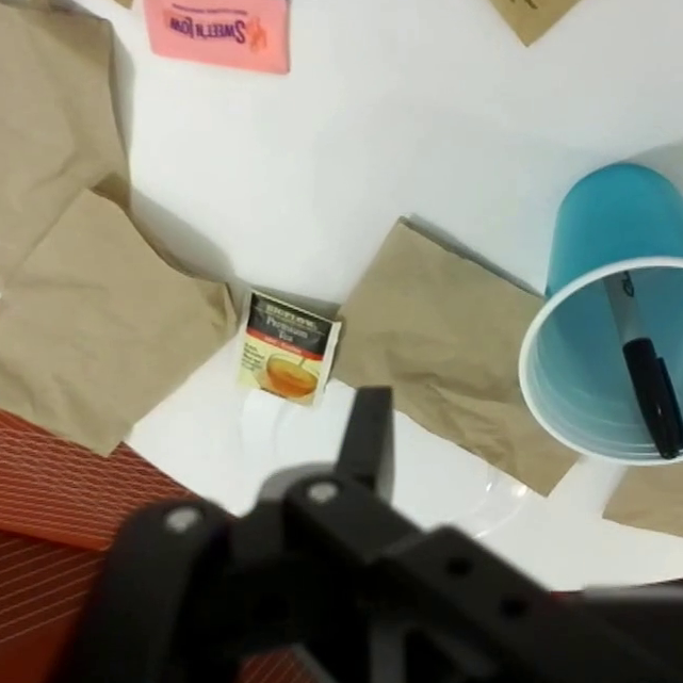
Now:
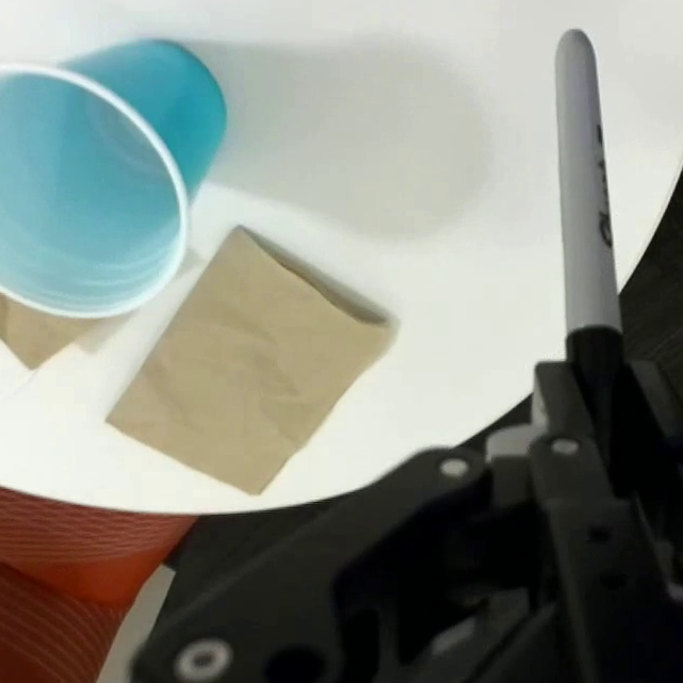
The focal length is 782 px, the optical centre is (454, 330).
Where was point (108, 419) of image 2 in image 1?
[604, 515]
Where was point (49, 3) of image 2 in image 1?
[508, 181]
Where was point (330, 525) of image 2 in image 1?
on the gripper
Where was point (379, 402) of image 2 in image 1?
out of view
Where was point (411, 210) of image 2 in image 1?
out of view
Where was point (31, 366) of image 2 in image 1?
[544, 493]
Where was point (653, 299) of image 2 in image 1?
out of view
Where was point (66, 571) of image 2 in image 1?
hidden
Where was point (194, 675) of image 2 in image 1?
on the gripper
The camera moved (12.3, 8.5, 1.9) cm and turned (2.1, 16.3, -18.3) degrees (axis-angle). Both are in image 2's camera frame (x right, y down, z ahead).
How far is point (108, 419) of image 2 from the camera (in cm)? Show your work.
Same point in image 1: (604, 515)
Lens distortion: small
With the camera's turn undone = (604, 515) rotated by (-2.1, -16.3, 18.3) degrees = (313, 547)
Disparity in x = 313 - 108 = 205 px
Pixels from centre = 313 - 454 = -141 px
Depth = (focal length * move right - pixels from centre * move ahead) / disparity = (782 * 12.3 - (-141) * 1.9) / 205 = (9618.6 - (-267.9)) / 205 = 9886.5 / 205 = 48.2 cm
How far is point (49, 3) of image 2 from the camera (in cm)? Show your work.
Same point in image 1: (508, 181)
Lens distortion: small
With the camera's turn undone = (508, 181) rotated by (-2.1, -16.3, 18.3) degrees = (327, 198)
Disparity in x = 327 - 49 = 278 px
Pixels from centre = 327 - 454 = -127 px
Depth = (focal length * move right - pixels from centre * move ahead) / disparity = (782 * 12.3 - (-127) * 1.9) / 278 = (9618.6 - (-241.3)) / 278 = 9859.9 / 278 = 35.5 cm
